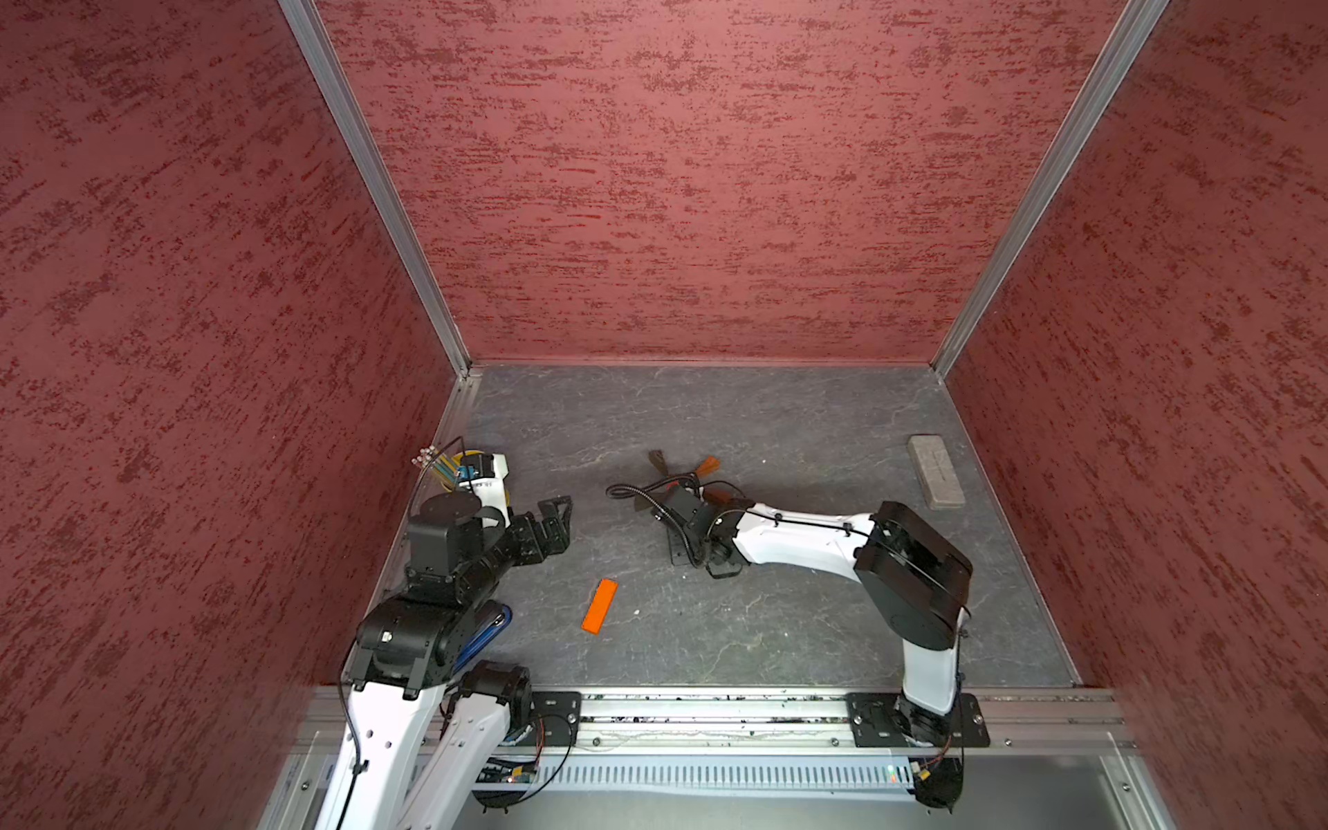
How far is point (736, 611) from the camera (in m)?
0.863
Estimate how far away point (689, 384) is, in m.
1.196
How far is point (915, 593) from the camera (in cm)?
48.4
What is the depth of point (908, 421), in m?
1.135
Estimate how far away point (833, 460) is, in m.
1.070
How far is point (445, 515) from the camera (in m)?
0.487
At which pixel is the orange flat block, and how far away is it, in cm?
(604, 594), 87.2 cm
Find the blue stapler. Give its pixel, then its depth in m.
(472, 651), 0.807 m
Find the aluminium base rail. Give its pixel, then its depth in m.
(606, 716), 0.768 m
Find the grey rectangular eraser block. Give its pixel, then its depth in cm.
(929, 452), 103.7 cm
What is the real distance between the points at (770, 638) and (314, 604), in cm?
72.2
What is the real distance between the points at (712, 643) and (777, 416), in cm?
51.3
